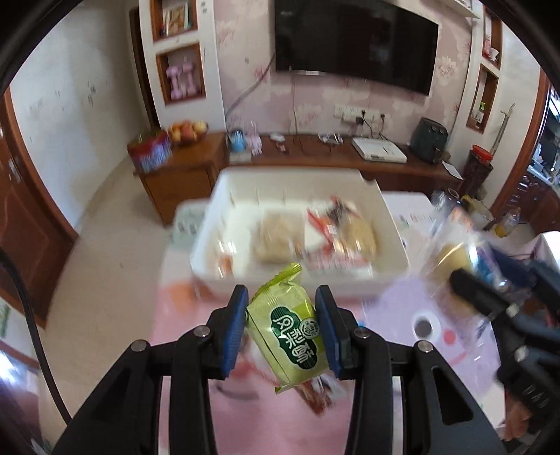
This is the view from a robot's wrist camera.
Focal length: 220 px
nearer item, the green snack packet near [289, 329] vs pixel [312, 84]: green snack packet near [289, 329]
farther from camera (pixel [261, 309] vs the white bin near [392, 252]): white bin near [392, 252]
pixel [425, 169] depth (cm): 115
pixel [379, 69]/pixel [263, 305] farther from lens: pixel [379, 69]
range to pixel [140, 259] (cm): 118
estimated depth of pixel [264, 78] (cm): 107
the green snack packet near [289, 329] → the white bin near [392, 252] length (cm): 28
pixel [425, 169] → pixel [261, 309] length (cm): 152
